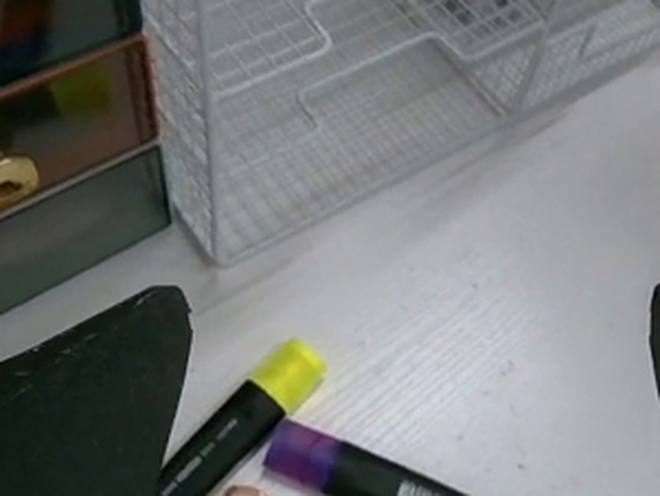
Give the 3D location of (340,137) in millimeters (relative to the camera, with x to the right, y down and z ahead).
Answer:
(8, -70, 545)

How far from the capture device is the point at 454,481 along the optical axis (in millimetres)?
436

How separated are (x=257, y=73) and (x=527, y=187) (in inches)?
7.49

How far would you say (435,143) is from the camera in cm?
54.6

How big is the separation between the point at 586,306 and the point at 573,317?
0.012m

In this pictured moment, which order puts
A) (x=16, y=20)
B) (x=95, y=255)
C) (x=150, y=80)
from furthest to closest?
(x=95, y=255) > (x=150, y=80) > (x=16, y=20)

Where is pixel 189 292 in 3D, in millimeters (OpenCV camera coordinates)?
(-75, 24, 484)

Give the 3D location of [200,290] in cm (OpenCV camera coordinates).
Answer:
(-6.9, 2.3, 48.5)

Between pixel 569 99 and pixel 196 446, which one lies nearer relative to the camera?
pixel 196 446

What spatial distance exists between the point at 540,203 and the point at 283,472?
22.9 centimetres

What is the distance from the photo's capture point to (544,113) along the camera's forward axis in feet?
1.856

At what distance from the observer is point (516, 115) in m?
0.560

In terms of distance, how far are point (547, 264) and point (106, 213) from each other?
249 millimetres

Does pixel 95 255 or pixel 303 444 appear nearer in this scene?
pixel 303 444

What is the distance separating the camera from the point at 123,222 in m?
0.468

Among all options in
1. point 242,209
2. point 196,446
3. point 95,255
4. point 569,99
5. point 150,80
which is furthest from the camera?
point 569,99

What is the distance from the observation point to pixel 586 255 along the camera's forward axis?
0.509 metres

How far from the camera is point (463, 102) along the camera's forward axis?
56.7cm

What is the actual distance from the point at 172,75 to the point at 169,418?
25.9 centimetres

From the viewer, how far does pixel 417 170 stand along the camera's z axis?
1.756ft

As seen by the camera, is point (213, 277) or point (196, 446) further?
point (213, 277)

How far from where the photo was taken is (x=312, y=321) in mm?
479

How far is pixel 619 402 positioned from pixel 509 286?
90mm
